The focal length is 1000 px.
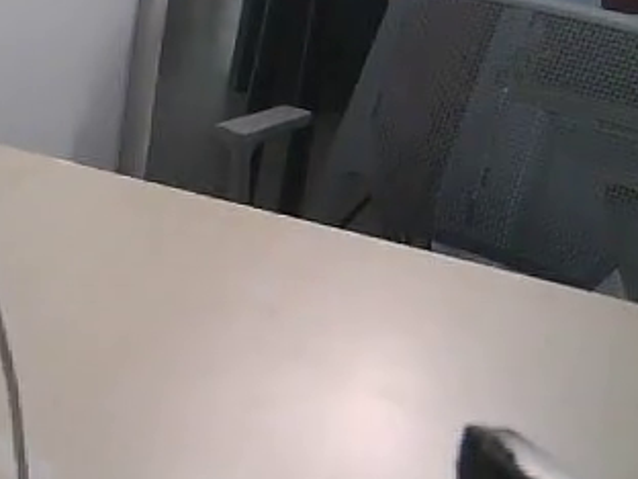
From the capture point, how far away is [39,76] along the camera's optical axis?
110.5 centimetres

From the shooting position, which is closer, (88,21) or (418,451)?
(418,451)

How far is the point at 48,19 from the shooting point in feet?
3.57

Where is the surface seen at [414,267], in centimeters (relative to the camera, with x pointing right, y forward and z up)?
(7.7, 84.3, -2.3)

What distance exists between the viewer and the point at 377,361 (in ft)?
2.23

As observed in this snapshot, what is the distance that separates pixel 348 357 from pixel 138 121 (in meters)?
0.80

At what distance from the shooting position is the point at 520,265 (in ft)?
4.66

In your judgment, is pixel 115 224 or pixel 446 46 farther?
pixel 446 46

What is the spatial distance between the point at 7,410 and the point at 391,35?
3.272 feet

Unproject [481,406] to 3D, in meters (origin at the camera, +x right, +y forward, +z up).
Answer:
(0.100, 0.651, -0.104)

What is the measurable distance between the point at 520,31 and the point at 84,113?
0.58 meters

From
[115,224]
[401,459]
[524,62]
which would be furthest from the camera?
[524,62]

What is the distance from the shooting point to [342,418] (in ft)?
1.98

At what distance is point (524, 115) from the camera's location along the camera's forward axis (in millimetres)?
1382

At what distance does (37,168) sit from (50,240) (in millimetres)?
165

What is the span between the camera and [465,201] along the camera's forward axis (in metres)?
1.45

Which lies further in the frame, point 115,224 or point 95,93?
point 95,93

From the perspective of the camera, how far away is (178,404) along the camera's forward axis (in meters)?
0.58

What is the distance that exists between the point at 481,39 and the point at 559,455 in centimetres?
87.4

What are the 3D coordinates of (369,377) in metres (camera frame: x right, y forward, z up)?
(0.031, 0.657, -0.089)

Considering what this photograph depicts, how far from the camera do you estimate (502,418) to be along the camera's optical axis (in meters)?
0.64

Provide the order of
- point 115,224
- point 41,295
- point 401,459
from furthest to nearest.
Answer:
point 115,224 > point 41,295 > point 401,459

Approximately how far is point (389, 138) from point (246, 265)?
0.71m
